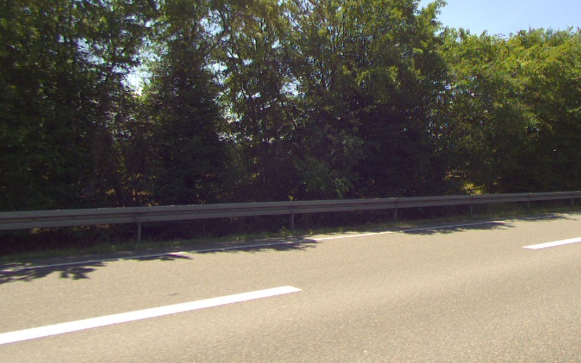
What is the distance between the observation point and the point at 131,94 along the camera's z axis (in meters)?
14.7

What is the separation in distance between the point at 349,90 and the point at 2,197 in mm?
10560

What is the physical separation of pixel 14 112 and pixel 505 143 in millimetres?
17402

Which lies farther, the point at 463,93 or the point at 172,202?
the point at 463,93

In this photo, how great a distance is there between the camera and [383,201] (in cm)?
1560

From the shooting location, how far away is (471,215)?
58.5ft

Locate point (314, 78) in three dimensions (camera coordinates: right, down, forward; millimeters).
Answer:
(828, -3367, 18287)

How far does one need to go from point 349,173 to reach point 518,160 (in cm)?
1009

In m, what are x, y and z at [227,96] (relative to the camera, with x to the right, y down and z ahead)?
(-1.93, -2.50, 16.57)

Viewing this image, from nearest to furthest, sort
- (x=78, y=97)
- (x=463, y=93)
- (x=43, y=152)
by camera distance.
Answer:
1. (x=43, y=152)
2. (x=78, y=97)
3. (x=463, y=93)

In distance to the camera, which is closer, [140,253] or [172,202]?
[140,253]

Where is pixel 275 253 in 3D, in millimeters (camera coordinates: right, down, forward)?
(-258, 1261, 9804)

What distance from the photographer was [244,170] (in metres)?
15.9

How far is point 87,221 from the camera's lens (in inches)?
411

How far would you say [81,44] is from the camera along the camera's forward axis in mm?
13420

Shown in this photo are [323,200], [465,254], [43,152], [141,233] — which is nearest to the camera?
[465,254]

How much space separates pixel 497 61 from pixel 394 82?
10.4 metres

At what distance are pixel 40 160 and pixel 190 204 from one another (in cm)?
308

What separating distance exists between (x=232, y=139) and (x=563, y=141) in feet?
67.6

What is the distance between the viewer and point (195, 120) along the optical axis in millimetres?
13589

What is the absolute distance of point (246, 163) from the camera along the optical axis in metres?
13.5

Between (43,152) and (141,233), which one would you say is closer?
(43,152)

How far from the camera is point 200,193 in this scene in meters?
13.8
